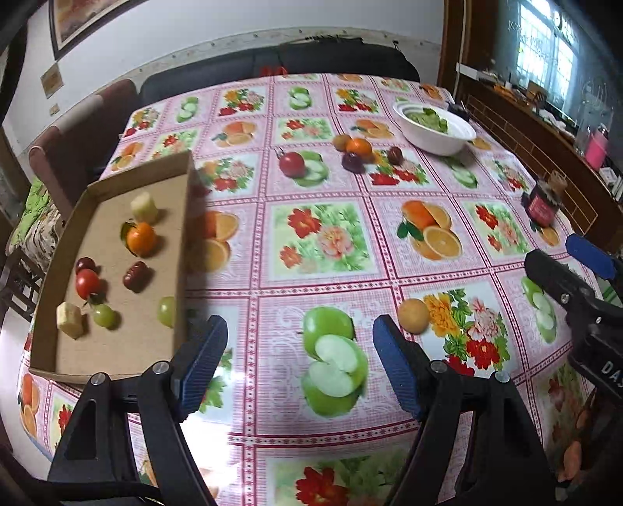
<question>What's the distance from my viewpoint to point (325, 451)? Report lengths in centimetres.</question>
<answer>11.9 centimetres</answer>
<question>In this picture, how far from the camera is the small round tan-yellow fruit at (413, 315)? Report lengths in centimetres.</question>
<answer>16.2 centimetres</answer>
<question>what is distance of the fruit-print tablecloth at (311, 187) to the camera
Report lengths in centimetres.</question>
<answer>28.3 centimetres</answer>
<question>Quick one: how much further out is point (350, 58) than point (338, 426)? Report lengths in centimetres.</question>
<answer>93.9 centimetres</answer>
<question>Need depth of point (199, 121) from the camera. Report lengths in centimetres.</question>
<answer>40.4 centimetres</answer>
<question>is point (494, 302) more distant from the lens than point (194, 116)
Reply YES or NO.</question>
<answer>NO</answer>
